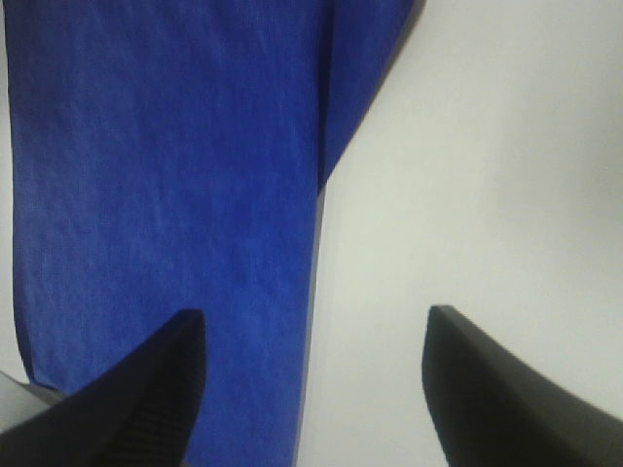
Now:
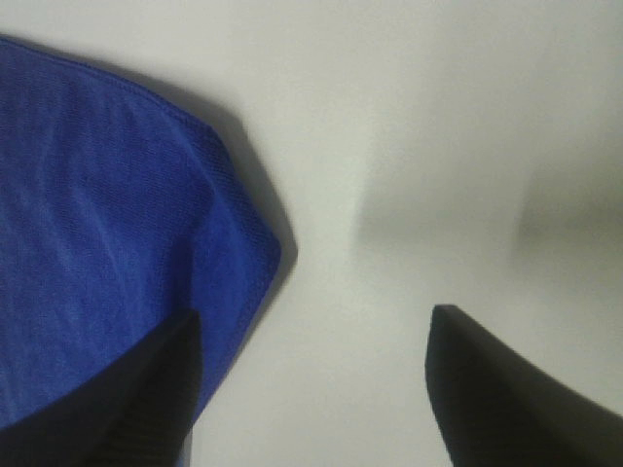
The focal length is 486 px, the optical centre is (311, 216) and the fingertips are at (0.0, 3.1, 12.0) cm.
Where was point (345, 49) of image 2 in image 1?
out of view
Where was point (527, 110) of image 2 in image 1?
out of view
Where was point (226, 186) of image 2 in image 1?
out of view
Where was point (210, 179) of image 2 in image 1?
out of view
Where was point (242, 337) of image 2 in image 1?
[382, 72]
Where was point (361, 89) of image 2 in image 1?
out of view
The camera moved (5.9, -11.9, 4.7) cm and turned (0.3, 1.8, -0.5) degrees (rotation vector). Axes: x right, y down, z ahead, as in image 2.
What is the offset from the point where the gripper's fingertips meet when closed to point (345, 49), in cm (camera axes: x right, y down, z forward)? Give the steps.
Match in image 1: out of view, so can't triangulate
Depth ≈ 17.2 cm
Right of the camera = (x − centre x) × depth ÷ focal length = (345 − 311) × 17.2 ÷ 486 = 1.2 cm
Down from the camera = (y − centre y) × depth ÷ focal length = (49 − 216) × 17.2 ÷ 486 = -5.9 cm
From the fingertips = (right, down, depth) − fingertips = (1.2, -5.9, 17.2) − (0.0, 3.1, 12.0) = (1.2, -9.0, 5.2) cm
Between the fingers? no
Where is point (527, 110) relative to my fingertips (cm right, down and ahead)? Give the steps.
Match in image 1: out of view, so can't triangulate
Depth ≈ 15.3 cm
Right of the camera = (x − centre x) × depth ÷ focal length = (527 − 311) × 15.3 ÷ 486 = 6.8 cm
Down from the camera = (y − centre y) × depth ÷ focal length = (110 − 216) × 15.3 ÷ 486 = -3.3 cm
From the fingertips = (right, down, depth) − fingertips = (6.8, -3.3, 15.3) − (0.0, 3.1, 12.0) = (6.8, -6.4, 3.3) cm
Between the fingers? no
